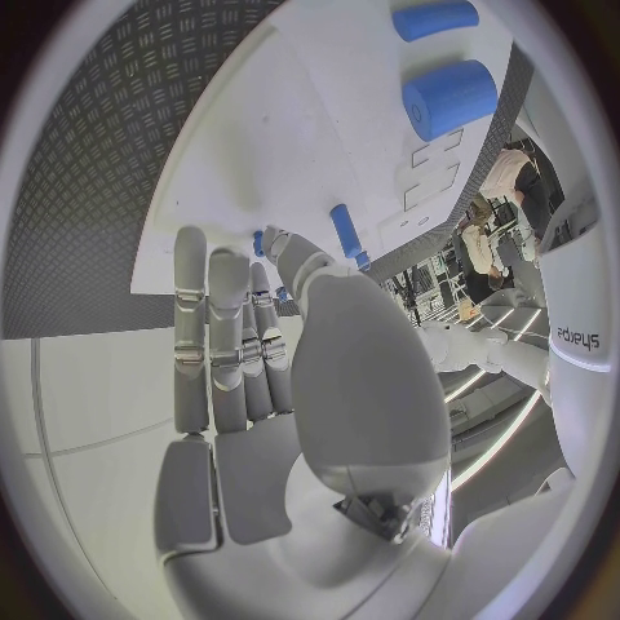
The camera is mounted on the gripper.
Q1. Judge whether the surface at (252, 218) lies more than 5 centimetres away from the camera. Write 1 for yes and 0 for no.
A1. 1

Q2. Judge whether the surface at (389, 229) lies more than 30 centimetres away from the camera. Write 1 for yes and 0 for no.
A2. 0

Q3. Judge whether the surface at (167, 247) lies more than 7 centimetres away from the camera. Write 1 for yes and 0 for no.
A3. 1

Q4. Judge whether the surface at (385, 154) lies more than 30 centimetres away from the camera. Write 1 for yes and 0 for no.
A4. 0

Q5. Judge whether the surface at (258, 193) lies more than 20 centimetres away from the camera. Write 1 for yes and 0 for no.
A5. 0

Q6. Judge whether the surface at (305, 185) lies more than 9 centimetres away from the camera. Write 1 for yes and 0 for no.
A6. 1

